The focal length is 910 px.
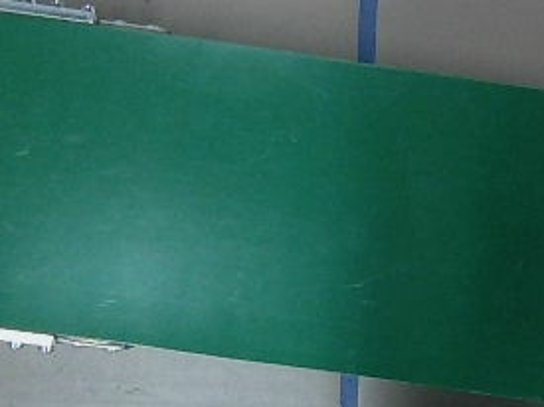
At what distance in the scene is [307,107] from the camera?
1.465 feet

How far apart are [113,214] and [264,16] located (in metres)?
0.147

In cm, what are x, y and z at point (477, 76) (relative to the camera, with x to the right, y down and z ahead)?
(11.4, -7.1, 50.7)

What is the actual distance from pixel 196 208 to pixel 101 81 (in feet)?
0.247

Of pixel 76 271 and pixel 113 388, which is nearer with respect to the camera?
pixel 76 271

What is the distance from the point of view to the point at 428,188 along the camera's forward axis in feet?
1.437

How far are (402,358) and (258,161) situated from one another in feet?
0.388

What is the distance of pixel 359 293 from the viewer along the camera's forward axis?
438mm

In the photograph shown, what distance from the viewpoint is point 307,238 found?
442mm

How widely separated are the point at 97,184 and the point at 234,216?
6.7 cm

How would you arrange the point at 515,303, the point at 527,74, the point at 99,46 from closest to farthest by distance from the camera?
the point at 515,303 → the point at 99,46 → the point at 527,74

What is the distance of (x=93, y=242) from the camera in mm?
452

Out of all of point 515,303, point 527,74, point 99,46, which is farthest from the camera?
point 527,74

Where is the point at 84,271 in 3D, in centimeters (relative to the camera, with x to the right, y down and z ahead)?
(-9.0, 3.3, 45.2)

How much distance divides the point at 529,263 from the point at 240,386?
179mm

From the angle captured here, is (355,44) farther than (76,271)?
Yes

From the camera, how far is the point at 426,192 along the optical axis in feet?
1.437

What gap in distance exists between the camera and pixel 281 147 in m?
0.447

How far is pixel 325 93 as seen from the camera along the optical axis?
1.463ft

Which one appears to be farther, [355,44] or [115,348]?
[355,44]

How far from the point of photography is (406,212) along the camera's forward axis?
0.438 meters

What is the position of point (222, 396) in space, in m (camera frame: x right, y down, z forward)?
(-0.028, 0.108, 0.512)

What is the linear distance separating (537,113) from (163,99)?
0.180 metres
